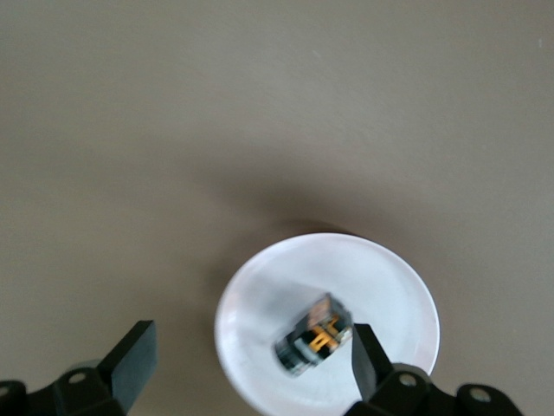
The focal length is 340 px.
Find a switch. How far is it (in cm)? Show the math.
Position in the image: (316, 344)
Opposite edges: (284, 368), (344, 308)
Span in pixels = sqrt((344 - 284)**2 + (368 - 308)**2) = 85 px
True span ~ 6.8 cm
Distance from the camera = focal length * true span / span in pixels = 340 * 6.8 / 85 = 27.2 cm
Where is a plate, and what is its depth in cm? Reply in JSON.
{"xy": [381, 282], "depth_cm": 27.7}
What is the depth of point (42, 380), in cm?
33.7
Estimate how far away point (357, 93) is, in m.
0.26
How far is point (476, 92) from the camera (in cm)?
25.0
